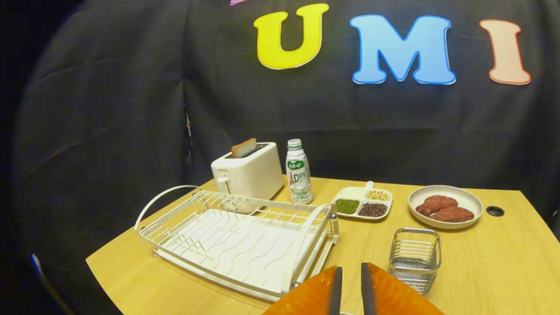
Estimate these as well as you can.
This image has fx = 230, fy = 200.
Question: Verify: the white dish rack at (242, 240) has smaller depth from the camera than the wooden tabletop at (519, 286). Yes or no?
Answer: no

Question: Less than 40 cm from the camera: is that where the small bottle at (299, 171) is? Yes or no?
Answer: no

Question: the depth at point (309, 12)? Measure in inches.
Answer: 28.2

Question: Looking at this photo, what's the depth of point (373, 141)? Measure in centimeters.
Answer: 74.7

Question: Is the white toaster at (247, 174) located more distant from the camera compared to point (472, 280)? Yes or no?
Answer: yes

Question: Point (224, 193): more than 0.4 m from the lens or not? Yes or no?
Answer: yes

